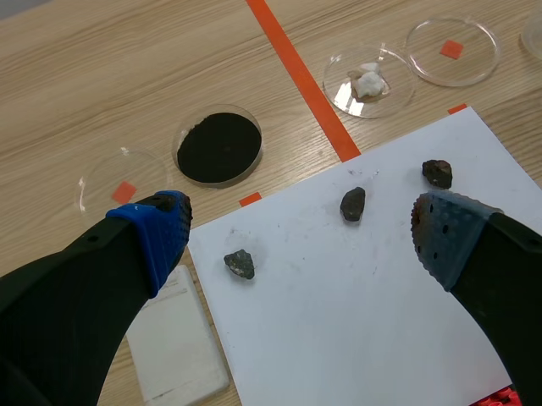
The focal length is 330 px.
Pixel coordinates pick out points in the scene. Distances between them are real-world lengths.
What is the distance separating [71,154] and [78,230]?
0.290 ft

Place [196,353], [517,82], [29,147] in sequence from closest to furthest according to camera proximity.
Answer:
[196,353]
[517,82]
[29,147]

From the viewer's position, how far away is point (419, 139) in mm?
309

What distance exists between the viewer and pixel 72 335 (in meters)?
0.07

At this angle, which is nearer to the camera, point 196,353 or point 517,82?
point 196,353

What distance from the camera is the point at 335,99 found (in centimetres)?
33.4

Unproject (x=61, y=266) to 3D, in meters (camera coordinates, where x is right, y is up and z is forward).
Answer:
(-0.043, -0.012, 0.066)

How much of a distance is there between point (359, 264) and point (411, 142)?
12.7 cm

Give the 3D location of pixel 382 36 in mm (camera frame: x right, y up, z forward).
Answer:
(118, 187, 359)

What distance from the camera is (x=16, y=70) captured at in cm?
39.9

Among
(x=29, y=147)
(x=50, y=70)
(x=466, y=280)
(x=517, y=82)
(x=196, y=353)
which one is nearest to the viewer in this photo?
(x=466, y=280)

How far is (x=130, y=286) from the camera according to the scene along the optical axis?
0.09 m

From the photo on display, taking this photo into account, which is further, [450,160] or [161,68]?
[161,68]

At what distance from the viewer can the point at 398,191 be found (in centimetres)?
29.3

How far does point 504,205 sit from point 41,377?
1.064ft

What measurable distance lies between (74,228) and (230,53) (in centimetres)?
24.6

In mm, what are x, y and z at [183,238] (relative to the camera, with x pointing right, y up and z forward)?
(-30, -10, 109)

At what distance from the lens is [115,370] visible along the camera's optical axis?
0.26 meters

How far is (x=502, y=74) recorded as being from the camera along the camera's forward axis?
326mm

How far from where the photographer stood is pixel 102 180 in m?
0.33

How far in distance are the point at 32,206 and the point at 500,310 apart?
384mm

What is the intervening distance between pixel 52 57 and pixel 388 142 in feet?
1.33

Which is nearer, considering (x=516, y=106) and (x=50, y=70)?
(x=516, y=106)
